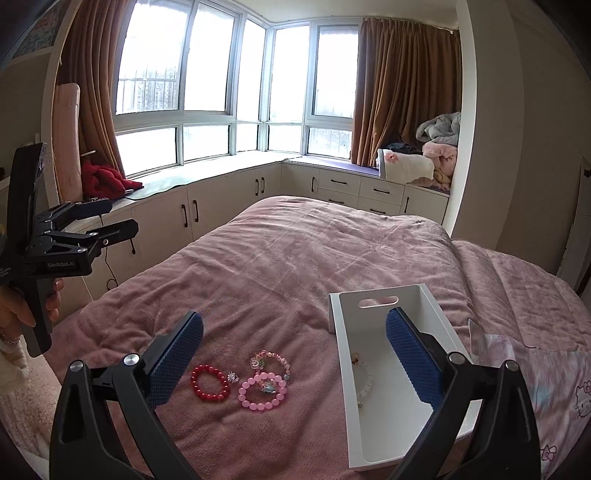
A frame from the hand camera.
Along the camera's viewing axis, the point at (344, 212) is ninety-one centimetres out.
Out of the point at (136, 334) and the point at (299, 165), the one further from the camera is the point at (299, 165).
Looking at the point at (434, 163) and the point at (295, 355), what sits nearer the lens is the point at (295, 355).
